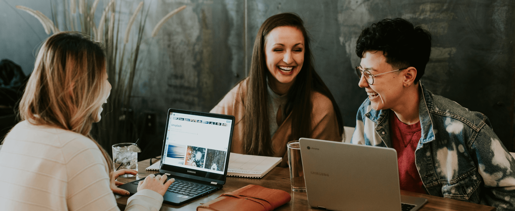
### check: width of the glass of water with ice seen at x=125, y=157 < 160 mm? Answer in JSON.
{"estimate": true}

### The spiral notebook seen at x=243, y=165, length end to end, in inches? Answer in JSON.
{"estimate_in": 15.7}

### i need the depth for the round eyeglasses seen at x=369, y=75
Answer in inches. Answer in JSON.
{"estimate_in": 57.3}

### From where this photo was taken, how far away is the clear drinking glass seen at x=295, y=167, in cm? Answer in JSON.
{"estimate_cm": 129.0}

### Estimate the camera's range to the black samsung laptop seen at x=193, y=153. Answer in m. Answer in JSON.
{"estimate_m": 1.379}

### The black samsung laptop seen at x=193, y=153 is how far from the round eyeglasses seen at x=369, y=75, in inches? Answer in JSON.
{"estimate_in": 21.6}

